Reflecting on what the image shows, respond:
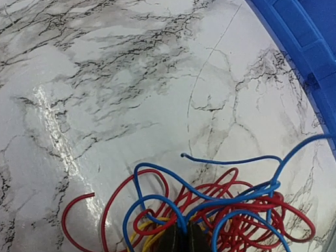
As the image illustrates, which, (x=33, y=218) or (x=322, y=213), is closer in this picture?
(x=33, y=218)

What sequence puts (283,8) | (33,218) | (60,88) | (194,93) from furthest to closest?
(283,8) → (194,93) → (60,88) → (33,218)

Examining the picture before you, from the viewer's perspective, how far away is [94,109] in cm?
12.1

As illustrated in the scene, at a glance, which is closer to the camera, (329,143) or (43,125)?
(43,125)

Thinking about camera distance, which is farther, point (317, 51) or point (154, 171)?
point (317, 51)

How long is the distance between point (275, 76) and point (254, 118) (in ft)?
0.242

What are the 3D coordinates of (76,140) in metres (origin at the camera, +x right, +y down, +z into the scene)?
(-0.049, 0.008, 0.111)

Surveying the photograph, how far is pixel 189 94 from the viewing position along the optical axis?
0.153m

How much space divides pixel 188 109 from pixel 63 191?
94 millimetres

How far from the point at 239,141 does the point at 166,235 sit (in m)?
0.102

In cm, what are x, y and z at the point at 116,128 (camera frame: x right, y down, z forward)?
(-3.0, 0.1, 12.3)

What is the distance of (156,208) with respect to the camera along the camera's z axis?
0.118 meters

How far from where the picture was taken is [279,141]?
18.3 cm

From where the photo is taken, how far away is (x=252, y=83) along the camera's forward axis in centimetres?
18.9

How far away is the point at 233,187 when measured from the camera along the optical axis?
145mm

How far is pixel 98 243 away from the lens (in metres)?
0.099

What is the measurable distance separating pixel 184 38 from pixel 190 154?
0.310ft

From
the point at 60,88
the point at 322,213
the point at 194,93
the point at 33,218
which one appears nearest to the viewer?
the point at 33,218

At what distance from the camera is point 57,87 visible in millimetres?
114

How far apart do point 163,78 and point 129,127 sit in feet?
0.144

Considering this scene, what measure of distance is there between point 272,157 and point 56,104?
0.167 meters

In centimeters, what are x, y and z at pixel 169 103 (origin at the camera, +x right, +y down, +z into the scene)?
(0.1, -1.5, 14.3)

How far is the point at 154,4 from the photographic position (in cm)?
16.7
